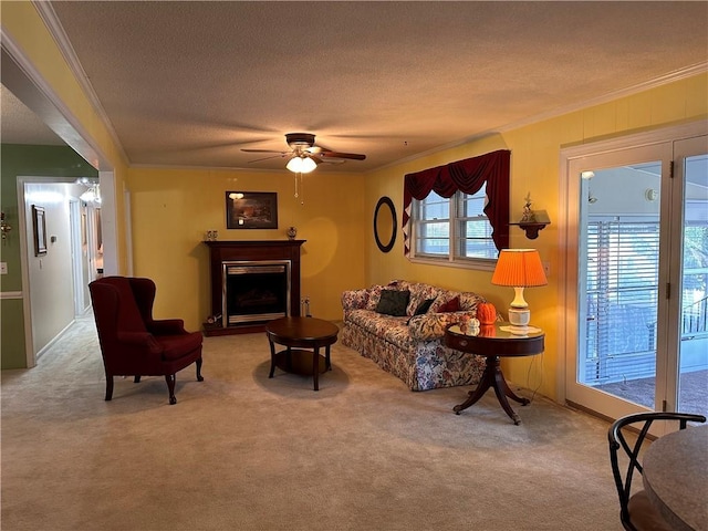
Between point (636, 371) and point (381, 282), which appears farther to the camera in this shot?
point (381, 282)

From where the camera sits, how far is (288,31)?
2354 millimetres

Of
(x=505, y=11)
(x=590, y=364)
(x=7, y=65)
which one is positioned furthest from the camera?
(x=590, y=364)

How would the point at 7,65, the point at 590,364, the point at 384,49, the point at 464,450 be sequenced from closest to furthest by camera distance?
1. the point at 7,65
2. the point at 384,49
3. the point at 464,450
4. the point at 590,364

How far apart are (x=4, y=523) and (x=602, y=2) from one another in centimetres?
368

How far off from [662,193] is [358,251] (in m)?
5.04

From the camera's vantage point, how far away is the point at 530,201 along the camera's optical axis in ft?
13.9

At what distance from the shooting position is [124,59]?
270 centimetres

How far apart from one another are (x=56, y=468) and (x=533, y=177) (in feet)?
13.4

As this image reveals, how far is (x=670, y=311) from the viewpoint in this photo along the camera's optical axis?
3145 millimetres

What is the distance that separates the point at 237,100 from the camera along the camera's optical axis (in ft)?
11.5

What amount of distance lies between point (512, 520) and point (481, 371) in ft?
7.32

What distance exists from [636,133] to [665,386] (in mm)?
1694

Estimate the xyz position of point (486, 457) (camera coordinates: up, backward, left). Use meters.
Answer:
(-1.20, -3.04, -0.82)

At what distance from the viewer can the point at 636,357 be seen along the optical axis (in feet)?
11.6

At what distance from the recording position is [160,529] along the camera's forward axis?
2320mm

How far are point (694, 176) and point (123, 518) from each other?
3.75 meters

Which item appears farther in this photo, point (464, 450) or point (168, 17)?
point (464, 450)

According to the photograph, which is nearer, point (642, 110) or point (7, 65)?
point (7, 65)

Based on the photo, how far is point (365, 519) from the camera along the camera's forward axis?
239cm

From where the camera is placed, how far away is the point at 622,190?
3.54 m

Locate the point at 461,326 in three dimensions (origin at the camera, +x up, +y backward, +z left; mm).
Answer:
(-487, -3871, -855)

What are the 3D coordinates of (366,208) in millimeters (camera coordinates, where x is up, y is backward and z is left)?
(901, -7719, -201)
